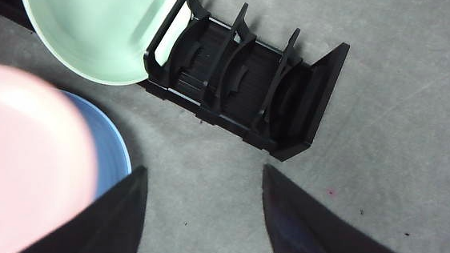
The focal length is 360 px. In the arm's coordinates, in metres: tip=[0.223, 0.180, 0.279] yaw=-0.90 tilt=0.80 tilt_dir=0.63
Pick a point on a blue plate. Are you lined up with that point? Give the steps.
Blue plate: at (106, 141)
Going straight down, the gripper lands at: (188, 227)
Error right in the picture: about -0.084 m
Error up in the picture: about 0.077 m
Picture right, in the arm's axes = (cos(yaw), sin(yaw)) = (cos(-0.90), sin(-0.90)) = (0.622, -0.783)
Picture up, in the arm's axes = (-sin(yaw), cos(yaw)) = (0.783, 0.622)
Move = error right * picture right + error up * picture up = -0.084 * (0.622, -0.783) + 0.077 * (0.783, 0.622) = (0.008, 0.114) m
New position = tip + move = (0.223, 0.180) + (0.008, 0.114) = (0.231, 0.294) m
Distance to move = sqrt(0.008^2 + 0.114^2) = 0.114 m
Lined up (within 0.02 m)? 0.114 >= 0.02, so no
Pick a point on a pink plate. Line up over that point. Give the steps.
Pink plate: at (6, 165)
Going straight down, the gripper lands at: (188, 227)
Error right in the picture: about -0.149 m
Error up in the picture: about 0.039 m
Picture right, in the arm's axes = (cos(yaw), sin(yaw)) = (cos(-0.90), sin(-0.90)) = (0.622, -0.783)
Picture up, in the arm's axes = (-sin(yaw), cos(yaw)) = (0.783, 0.622)
Move = error right * picture right + error up * picture up = -0.149 * (0.622, -0.783) + 0.039 * (0.783, 0.622) = (-0.062, 0.141) m
New position = tip + move = (0.223, 0.180) + (-0.062, 0.141) = (0.161, 0.321) m
Distance to move = sqrt((-0.062)^2 + 0.141^2) = 0.154 m
Already lined up (within 0.02 m)? 0.154 >= 0.02, so no
